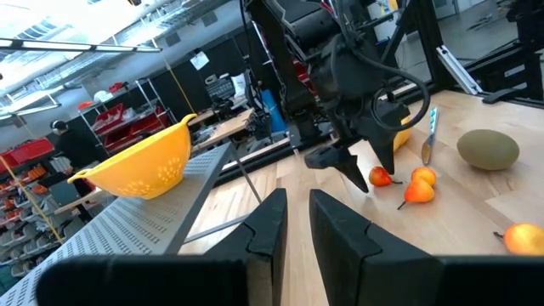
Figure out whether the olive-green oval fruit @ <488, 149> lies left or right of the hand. right
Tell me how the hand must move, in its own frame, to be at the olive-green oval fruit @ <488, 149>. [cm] right by 26.2 centimetres, down by 5.5 centimetres and forward by 23.4 centimetres
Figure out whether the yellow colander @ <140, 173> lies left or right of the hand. left
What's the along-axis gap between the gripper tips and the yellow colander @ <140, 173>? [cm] approx. 21.7 centimetres
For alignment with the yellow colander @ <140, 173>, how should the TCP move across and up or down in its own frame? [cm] left by 17.8 centimetres and down by 8.3 centimetres
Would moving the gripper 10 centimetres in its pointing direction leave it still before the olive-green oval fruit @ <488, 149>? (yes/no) yes
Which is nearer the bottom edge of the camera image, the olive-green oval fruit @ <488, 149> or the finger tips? the finger tips
